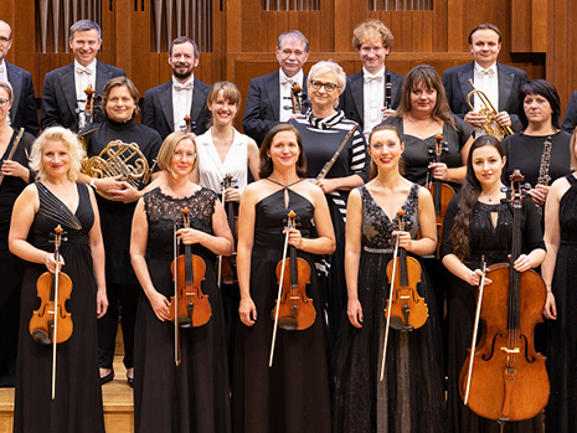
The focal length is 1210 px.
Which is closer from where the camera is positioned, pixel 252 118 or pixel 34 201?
pixel 34 201

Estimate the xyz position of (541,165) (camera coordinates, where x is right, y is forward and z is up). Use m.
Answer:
(0.85, 4.11, 0.17)

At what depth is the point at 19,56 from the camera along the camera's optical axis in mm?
5498

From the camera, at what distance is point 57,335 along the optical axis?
12.8 feet

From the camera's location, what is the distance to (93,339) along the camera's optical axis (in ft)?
13.1

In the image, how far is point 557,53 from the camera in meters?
5.55

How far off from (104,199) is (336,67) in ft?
3.11

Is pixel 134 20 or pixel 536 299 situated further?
pixel 134 20

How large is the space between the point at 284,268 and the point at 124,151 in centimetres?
82

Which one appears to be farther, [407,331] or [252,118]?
[252,118]

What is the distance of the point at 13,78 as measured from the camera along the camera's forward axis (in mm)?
4854

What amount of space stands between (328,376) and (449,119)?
0.97 meters

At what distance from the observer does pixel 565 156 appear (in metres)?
4.14

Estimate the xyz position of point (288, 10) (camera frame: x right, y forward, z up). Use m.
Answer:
(0.00, 5.54, 0.95)

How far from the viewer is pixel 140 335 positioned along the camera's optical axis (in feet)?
13.3

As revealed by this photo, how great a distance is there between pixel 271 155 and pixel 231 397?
0.83m

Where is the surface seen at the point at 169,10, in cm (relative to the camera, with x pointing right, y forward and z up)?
(-54, 550, 94)

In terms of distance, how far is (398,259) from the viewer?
12.7 feet

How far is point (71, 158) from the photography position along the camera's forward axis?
398cm

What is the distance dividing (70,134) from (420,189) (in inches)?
46.0

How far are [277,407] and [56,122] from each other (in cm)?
153
